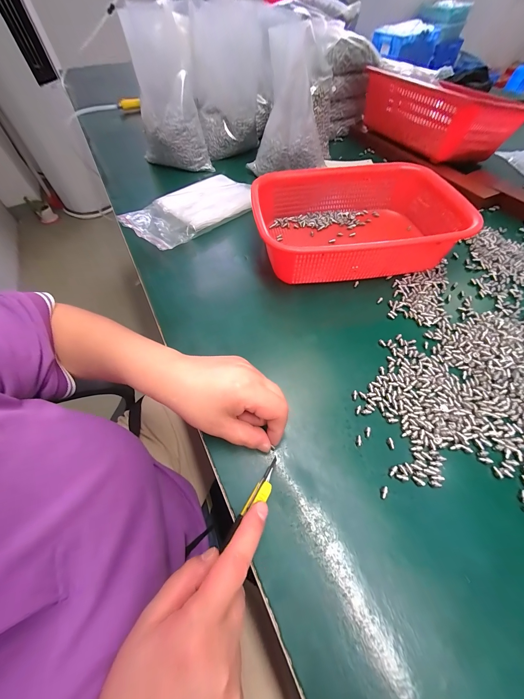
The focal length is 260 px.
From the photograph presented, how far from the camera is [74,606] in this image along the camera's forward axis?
16.4 cm

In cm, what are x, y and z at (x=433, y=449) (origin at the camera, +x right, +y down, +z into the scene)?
(16.0, 9.3, 23.8)

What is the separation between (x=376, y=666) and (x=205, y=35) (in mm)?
822

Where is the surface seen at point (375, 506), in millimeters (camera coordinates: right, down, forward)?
(97, 134, 219)

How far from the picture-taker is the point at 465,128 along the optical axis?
0.42 meters

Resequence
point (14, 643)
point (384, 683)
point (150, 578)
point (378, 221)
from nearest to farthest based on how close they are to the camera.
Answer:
1. point (14, 643)
2. point (384, 683)
3. point (150, 578)
4. point (378, 221)

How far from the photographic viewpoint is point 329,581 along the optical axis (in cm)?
19.3

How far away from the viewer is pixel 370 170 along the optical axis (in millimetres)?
411

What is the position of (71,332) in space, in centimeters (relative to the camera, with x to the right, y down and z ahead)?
(-20.0, -1.8, 26.9)

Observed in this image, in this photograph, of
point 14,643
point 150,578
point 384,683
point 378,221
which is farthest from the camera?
point 378,221

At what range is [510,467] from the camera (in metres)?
0.23

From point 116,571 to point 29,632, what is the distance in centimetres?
5.0

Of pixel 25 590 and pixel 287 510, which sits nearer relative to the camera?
pixel 25 590

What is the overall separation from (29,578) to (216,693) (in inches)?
4.85

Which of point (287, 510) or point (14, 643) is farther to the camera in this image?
point (287, 510)

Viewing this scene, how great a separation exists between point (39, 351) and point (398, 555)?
35.7cm

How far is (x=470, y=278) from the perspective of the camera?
362 mm

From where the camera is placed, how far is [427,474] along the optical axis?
0.747ft

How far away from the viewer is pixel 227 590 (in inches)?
6.20

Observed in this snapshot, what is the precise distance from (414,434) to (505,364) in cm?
13.6

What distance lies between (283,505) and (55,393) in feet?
0.82

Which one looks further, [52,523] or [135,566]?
[135,566]

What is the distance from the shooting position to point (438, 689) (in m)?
0.17
